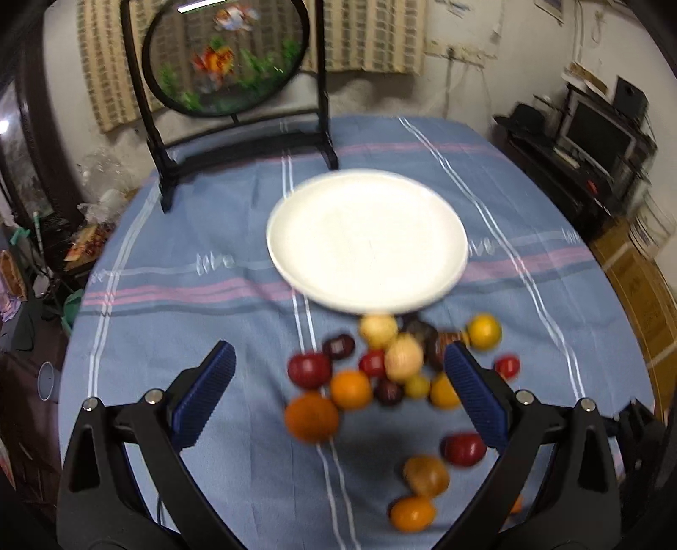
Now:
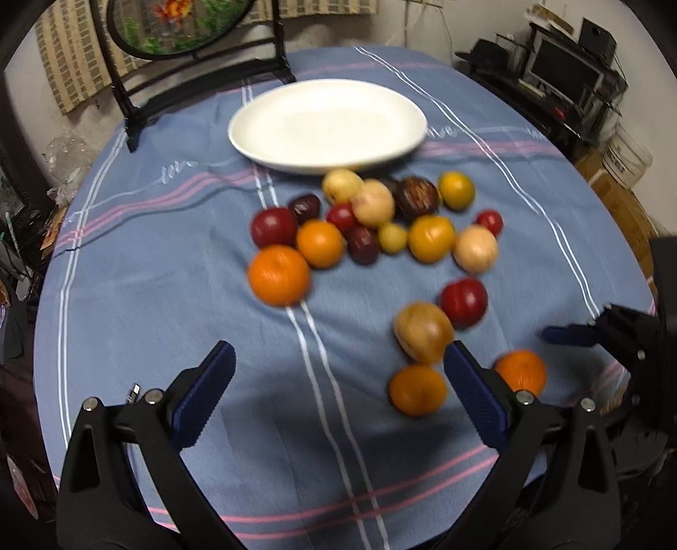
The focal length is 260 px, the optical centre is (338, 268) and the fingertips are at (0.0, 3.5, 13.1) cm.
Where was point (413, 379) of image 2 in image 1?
[410, 507]
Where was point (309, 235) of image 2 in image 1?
[342, 385]
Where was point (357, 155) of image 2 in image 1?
[395, 293]
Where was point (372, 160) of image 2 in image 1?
[411, 302]
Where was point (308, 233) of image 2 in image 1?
[341, 383]
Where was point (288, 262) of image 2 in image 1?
[321, 413]
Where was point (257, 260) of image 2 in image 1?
[293, 403]
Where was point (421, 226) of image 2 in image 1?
[443, 383]
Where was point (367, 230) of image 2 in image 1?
[394, 385]
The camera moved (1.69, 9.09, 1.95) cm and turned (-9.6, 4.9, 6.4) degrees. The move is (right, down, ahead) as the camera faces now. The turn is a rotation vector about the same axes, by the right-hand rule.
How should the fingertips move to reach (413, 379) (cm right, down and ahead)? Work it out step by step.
Match in image 1: (410, 507)
Lens distortion: too large to triangulate
Depth by eye ~ 14.8 cm
Right of the camera ~ 4.7 cm
Down from the camera ~ 7.0 cm
Offset = (right, down, depth) - fingertips = (4.7, 7.0, 14.8) - (0.0, 3.5, 13.1) = (4.7, 3.5, 1.7) cm
Is that point where the fingertips would close? no
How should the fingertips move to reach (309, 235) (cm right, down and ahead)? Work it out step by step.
Match in image 1: (342, 385)
Lens distortion: too large to triangulate
Depth by eye ~ 19.6 cm
Right of the camera = (x - centre x) * depth / focal length = (309 - 338) * 19.6 / 260 = -2.2 cm
Down from the camera = (y - centre y) * depth / focal length = (235 - 268) * 19.6 / 260 = -2.5 cm
Offset = (right, down, depth) - fingertips = (-2.2, -2.5, 19.6) - (0.0, 3.5, 13.1) = (-2.2, -6.0, 6.5) cm
Is that point where the fingertips would close? no
